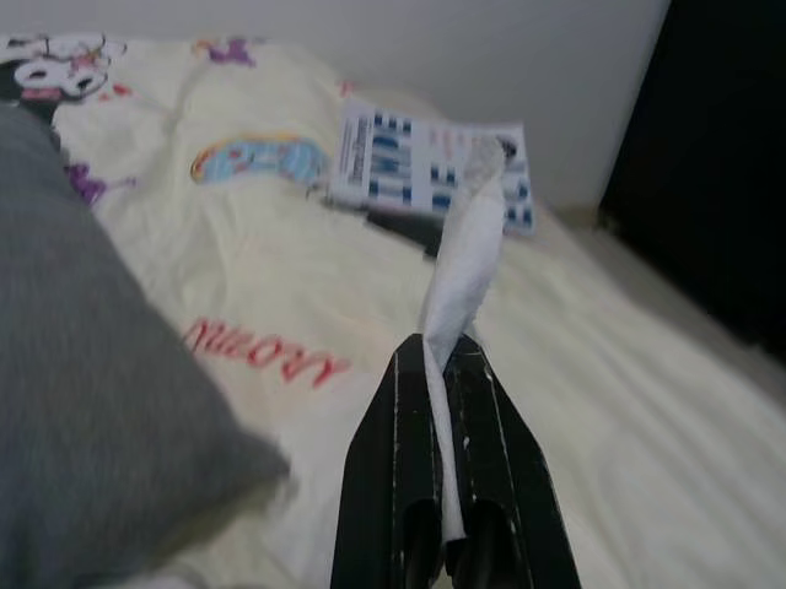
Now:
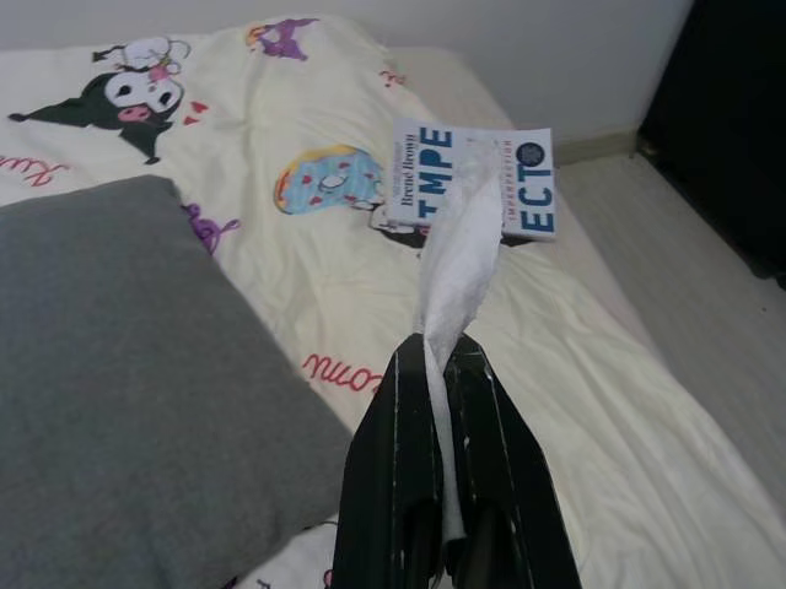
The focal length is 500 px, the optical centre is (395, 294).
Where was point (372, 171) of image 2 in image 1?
[317, 157]
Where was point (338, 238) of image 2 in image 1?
[262, 204]
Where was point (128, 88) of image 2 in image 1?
[43, 73]
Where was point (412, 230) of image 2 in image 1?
[358, 206]
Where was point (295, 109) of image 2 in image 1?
[234, 102]
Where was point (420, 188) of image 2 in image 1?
[372, 169]
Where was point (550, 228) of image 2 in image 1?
[528, 225]
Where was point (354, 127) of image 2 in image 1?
[300, 120]
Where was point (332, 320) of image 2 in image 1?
[237, 285]
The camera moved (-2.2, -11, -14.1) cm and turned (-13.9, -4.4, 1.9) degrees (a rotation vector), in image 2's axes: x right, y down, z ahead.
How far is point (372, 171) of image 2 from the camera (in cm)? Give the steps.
Same point in image 1: (317, 157)
Lens distortion: small
Corrected for the turn = (317, 157) rotated by (13.9, 4.4, -1.9) degrees = (343, 19)
Parallax in y = 19 - 171 = -152 px
Pixels from centre = 19 - 294 = -275 px
Depth = (focal length · move down - pixels from centre · move ahead) / parallax = (500 · (-11) - (-275) · (-14.1)) / (-152) = (-5500 - 3877.5) / (-152) = -9377.5 / (-152) = 61.7 cm
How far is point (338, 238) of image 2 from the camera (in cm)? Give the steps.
Same point in image 1: (262, 204)
Lens distortion: small
Corrected for the turn = (262, 204) rotated by (13.9, 4.4, -1.9) degrees = (289, 78)
Parallax in y = 78 - 238 = -160 px
Pixels from centre = 78 - 294 = -216 px
Depth = (focal length · move down - pixels from centre · move ahead) / parallax = (500 · (-11) - (-216) · (-14.1)) / (-160) = (-5500 - 3045.6) / (-160) = -8545.6 / (-160) = 53.4 cm
